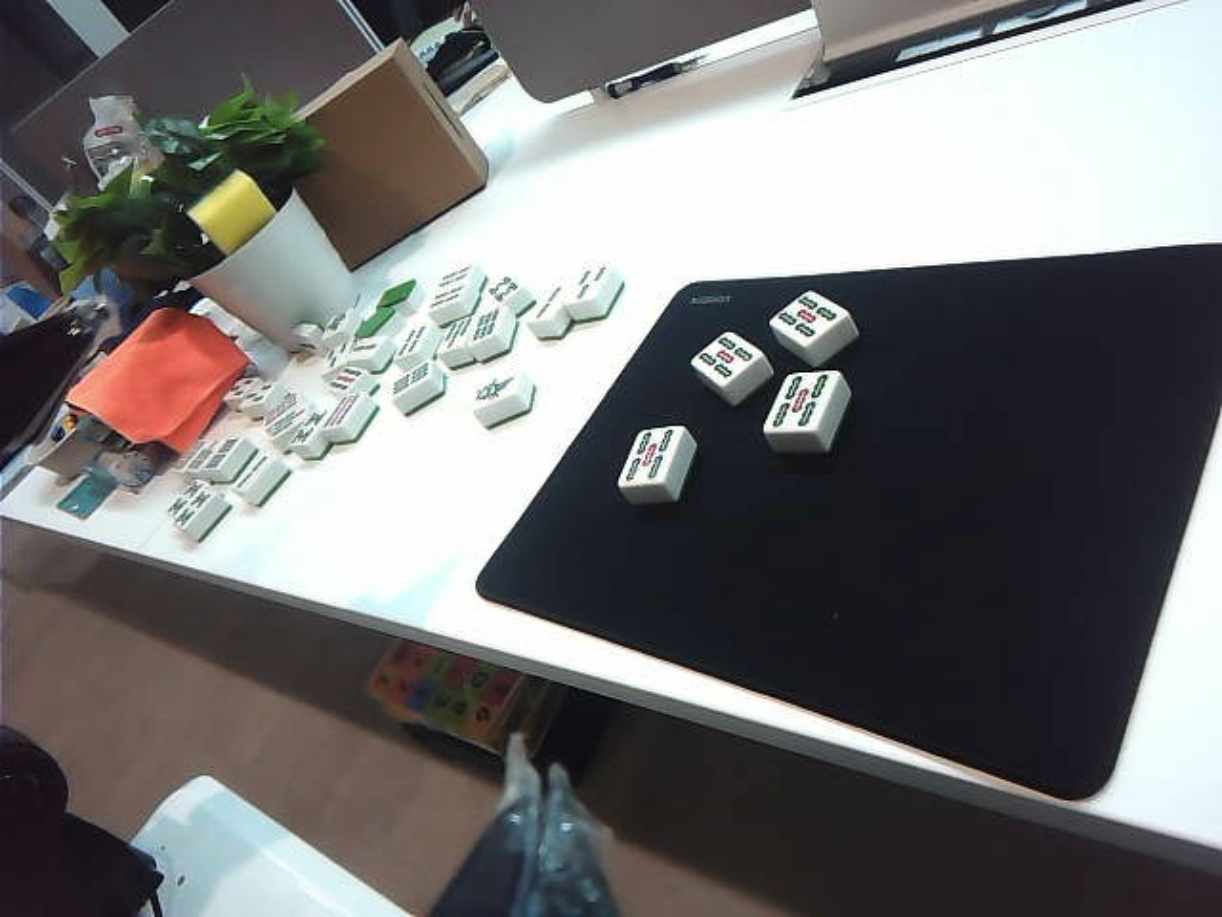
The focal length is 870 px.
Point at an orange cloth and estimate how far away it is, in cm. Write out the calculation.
Position in the image: (161, 375)
Edge pixels: (120, 434), (203, 317)
Size in the image = √((203 − 120)² + (434 − 317)²) = 143 px
Actual size ≈ 16.7 cm
Distance = focal length × actual size ÷ size in the image = 870 × 16.7 ÷ 143 = 101.6 cm
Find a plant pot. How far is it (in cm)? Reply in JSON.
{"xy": [287, 260], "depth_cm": 96.5}
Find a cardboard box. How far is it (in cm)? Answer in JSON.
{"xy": [394, 125], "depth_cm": 103.7}
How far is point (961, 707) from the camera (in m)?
0.340
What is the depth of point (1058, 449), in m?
0.393
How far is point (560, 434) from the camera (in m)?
0.623
